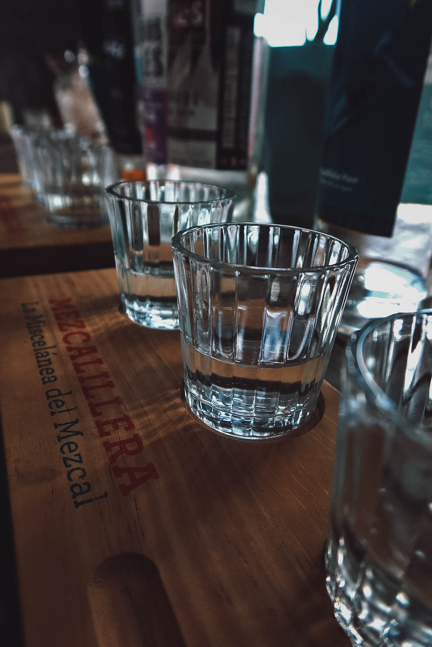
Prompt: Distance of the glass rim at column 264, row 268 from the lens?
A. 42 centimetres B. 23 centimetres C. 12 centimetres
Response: B

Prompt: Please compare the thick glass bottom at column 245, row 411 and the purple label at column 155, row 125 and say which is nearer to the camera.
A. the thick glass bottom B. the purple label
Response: A

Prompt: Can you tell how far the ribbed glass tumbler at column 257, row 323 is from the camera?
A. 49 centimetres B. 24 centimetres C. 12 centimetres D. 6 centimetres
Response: B

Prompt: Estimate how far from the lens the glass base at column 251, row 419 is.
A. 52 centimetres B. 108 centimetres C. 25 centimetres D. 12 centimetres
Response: C

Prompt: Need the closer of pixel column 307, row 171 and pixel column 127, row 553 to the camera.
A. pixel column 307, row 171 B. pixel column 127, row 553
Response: B

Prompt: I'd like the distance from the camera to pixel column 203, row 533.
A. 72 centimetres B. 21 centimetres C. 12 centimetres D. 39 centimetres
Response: B

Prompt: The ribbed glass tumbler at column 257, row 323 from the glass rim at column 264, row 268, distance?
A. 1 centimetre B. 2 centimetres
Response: B

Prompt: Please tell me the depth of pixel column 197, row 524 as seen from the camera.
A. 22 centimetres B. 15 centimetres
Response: A

